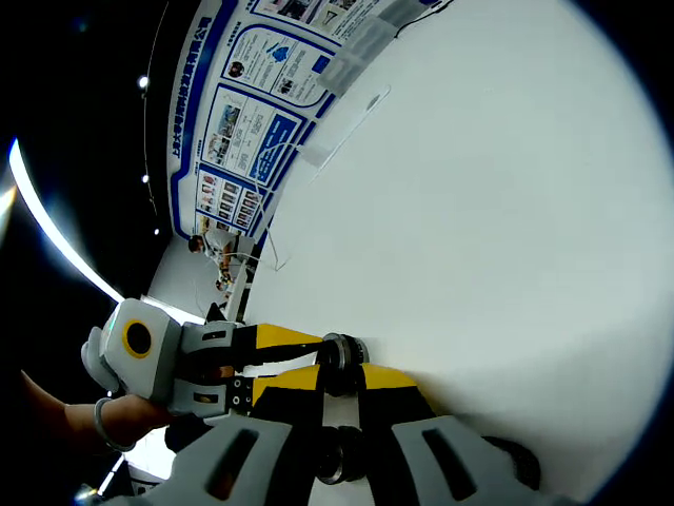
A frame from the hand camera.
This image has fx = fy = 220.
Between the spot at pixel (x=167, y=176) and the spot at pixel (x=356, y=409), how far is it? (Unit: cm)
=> 377.6 centimeters
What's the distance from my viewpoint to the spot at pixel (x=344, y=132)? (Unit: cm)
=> 41.8 centimeters
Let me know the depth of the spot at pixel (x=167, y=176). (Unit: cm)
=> 244.4 centimeters
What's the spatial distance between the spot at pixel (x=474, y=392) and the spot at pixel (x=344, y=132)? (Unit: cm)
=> 48.2 centimeters
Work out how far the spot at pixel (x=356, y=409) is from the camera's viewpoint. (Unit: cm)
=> 11.7 centimeters
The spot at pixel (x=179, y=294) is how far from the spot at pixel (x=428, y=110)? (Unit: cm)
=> 455.2 centimeters
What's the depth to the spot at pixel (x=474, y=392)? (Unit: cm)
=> 6.6 centimeters
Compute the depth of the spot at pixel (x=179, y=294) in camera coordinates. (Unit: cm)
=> 337.2 centimeters
